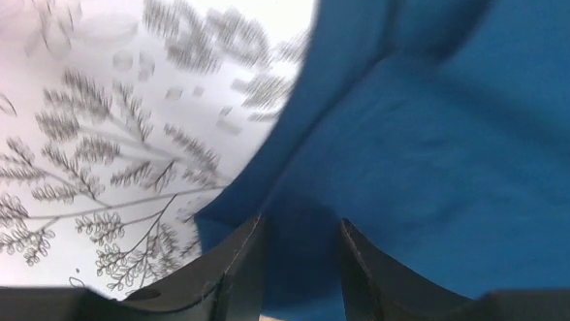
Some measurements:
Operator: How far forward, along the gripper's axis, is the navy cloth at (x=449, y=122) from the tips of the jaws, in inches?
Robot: 1.1in
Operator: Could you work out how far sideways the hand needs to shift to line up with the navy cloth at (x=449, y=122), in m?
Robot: 0.058m right
